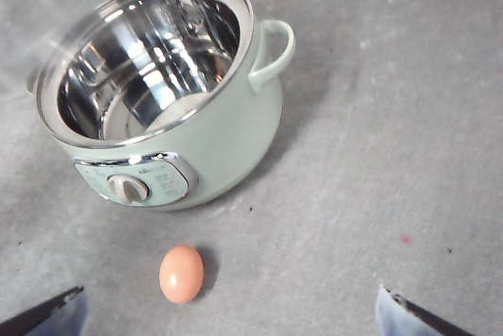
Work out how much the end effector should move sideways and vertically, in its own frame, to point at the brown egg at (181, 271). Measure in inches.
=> 2.2 in to the left, 4.8 in down
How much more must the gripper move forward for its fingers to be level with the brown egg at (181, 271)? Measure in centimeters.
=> roughly 24.2 cm
